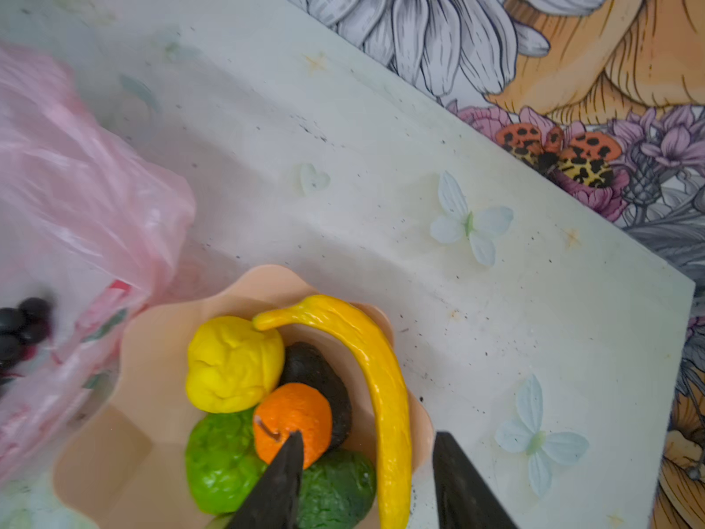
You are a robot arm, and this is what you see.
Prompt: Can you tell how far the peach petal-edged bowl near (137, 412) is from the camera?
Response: Close to 22.5 cm.

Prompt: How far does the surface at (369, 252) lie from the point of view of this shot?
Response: Roughly 32.3 cm from the viewpoint.

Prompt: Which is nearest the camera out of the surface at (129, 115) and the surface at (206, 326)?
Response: Looks like the surface at (206, 326).

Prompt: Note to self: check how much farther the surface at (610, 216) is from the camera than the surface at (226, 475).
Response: About 20.9 cm further away.

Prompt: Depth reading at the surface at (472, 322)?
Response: Its depth is about 32.5 cm.

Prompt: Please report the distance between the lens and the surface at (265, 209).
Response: About 31.6 cm.

